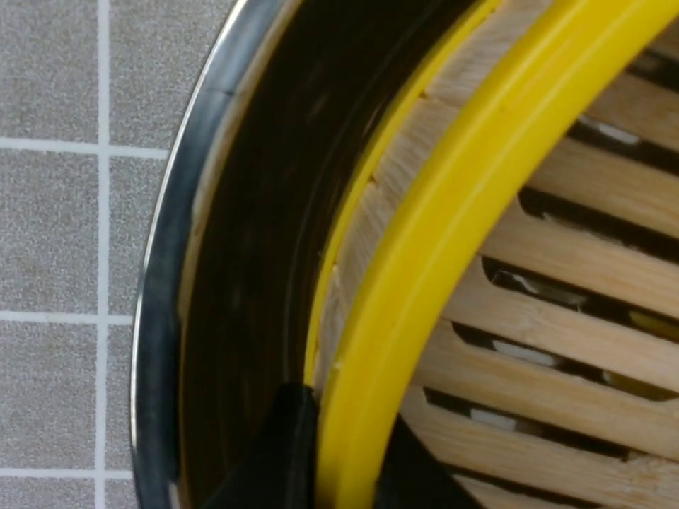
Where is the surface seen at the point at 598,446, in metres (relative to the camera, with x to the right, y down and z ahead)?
(0.059, 0.044, 0.150)

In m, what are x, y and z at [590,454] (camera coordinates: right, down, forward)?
(0.057, 0.046, 0.150)

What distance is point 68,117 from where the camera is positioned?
172mm

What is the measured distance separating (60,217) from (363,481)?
131 mm

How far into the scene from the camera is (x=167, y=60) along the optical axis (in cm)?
17.3

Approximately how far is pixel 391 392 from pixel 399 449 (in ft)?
0.039

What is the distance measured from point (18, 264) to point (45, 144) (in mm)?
36

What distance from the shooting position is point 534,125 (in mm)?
72

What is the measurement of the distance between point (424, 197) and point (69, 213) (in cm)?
13.4

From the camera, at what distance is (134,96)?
0.173 metres

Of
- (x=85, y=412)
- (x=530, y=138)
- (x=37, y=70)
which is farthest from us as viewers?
(x=85, y=412)

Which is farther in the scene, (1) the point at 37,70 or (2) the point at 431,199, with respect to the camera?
(1) the point at 37,70

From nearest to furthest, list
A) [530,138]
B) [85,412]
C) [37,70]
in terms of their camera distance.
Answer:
[530,138] → [37,70] → [85,412]

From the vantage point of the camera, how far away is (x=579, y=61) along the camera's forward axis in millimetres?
71

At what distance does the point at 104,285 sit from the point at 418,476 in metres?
0.131

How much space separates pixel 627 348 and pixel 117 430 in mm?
147

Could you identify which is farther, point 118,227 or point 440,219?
point 118,227

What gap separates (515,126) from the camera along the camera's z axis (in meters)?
0.072

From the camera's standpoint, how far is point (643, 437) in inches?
5.90

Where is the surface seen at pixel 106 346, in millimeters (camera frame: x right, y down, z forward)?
(-71, 28, 190)

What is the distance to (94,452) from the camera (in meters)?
0.199

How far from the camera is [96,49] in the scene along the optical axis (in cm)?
16.9

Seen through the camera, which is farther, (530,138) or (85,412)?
(85,412)
